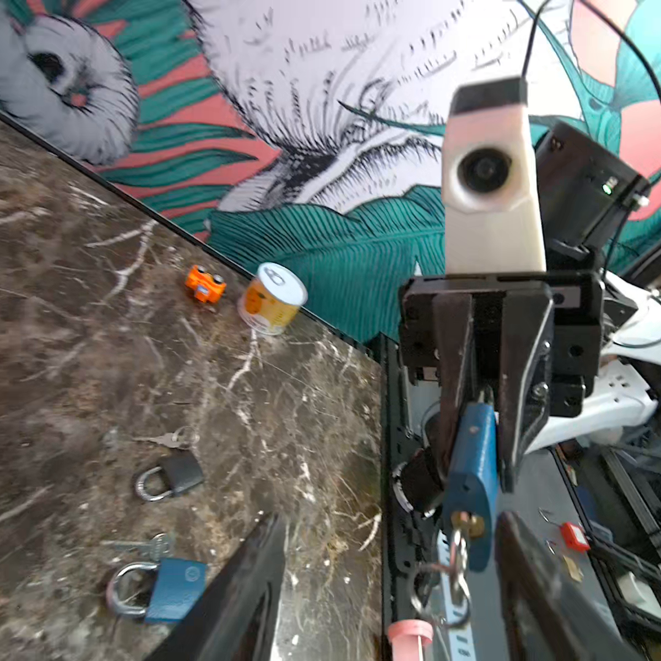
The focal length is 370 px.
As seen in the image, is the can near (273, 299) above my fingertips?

Yes

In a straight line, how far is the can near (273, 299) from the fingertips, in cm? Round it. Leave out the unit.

43

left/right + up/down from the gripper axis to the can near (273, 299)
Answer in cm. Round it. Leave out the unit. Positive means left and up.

(+14, -11)

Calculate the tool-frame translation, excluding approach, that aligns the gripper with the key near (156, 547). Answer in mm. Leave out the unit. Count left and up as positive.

(+177, -192)

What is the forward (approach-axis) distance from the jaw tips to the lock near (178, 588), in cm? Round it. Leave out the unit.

10

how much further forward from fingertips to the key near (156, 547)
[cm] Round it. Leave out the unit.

13

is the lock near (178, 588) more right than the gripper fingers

No

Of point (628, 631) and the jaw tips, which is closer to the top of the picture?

The jaw tips

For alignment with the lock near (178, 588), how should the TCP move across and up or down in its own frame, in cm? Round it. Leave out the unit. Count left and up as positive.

(+15, -20)

